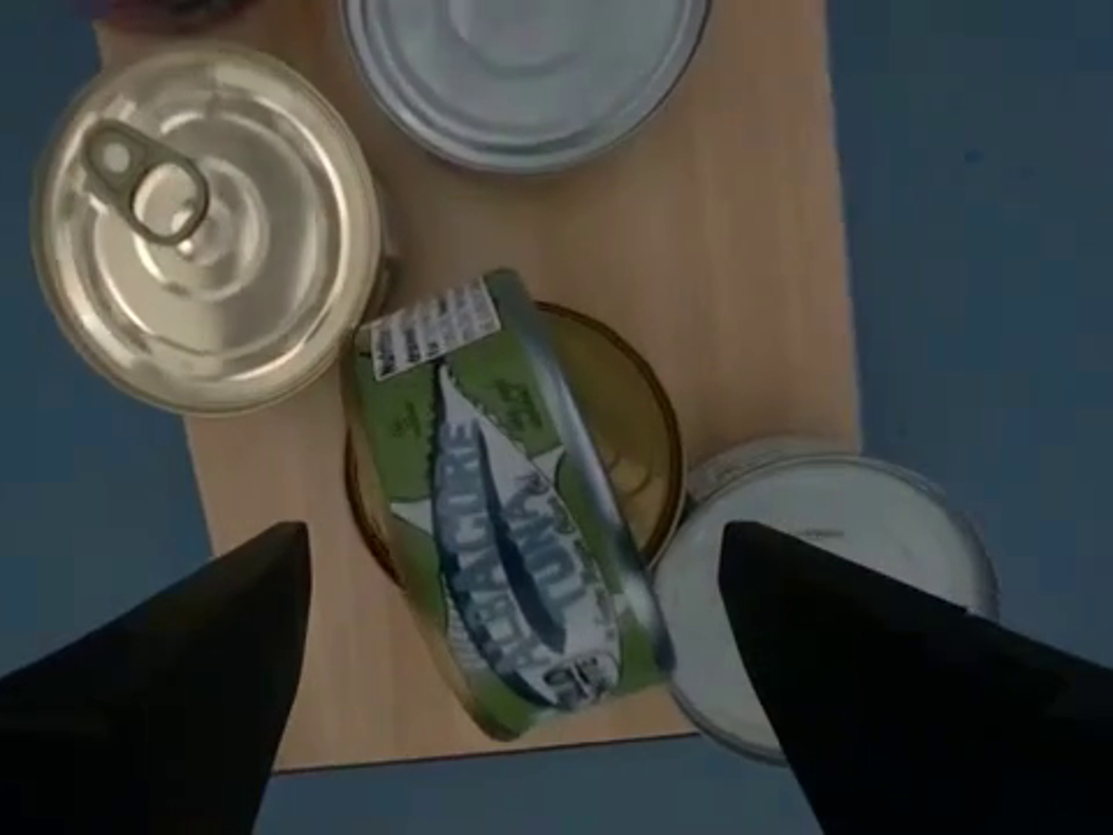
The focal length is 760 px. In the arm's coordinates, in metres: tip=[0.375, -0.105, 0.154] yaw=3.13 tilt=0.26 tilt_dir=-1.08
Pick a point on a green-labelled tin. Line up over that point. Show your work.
Green-labelled tin: at (511, 541)
Where the gripper would land: (524, 547)
Gap right in the image: about -0.002 m
Gap up in the image: about 0.001 m
Image right, in the arm's axes = (cos(yaw), sin(yaw)) = (cos(3.13), sin(3.13)) = (-1.000, 0.012)
Image up, in the arm's axes = (-sin(yaw), cos(yaw)) = (-0.012, -1.000)
Move = gap right * image right + gap up * image up = -0.002 * (-1.000, 0.012) + 0.001 * (-0.012, -1.000) = (0.002, -0.001) m
Target = tip + move = (0.375, -0.105) + (0.002, -0.001) = (0.377, -0.106) m
Length of the move = sqrt(0.002^2 + (-0.001)^2) = 0.002 m
Lined up before the move (within 0.02 m)? 0.002 < 0.02, so yes
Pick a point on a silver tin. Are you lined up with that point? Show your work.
Silver tin: at (525, 70)
Where the gripper would land: (524, 547)
Gap right in the image: about -0.003 m
Gap up in the image: about 0.084 m
Image right, in the arm's axes = (cos(yaw), sin(yaw)) = (cos(3.13), sin(3.13)) = (-1.000, 0.012)
Image up, in the arm's axes = (-sin(yaw), cos(yaw)) = (-0.012, -1.000)
Move = gap right * image right + gap up * image up = -0.003 * (-1.000, 0.012) + 0.084 * (-0.012, -1.000) = (0.002, -0.084) m
Target = tip + move = (0.375, -0.105) + (0.002, -0.084) = (0.377, -0.189) m
Length of the move = sqrt(0.002^2 + (-0.084)^2) = 0.084 m
Lined up (within 0.02 m)? 0.084 >= 0.02, so no
